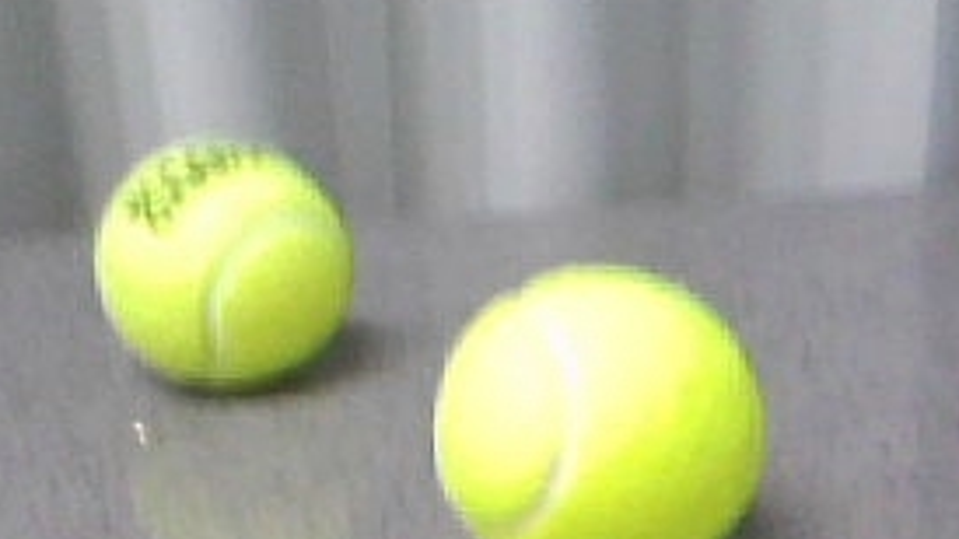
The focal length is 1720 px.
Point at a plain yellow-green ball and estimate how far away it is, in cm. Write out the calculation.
Pixel: (603, 432)
Edges: (435, 430), (764, 430)
Apparent size = 764 - 435 = 329 px
True size: about 6.6 cm
Distance = focal length * true size / apparent size = 1720 * 6.6 / 329 = 34.5 cm
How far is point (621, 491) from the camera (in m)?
0.329
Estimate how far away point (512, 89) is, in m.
0.640
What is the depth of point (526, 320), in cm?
33.7
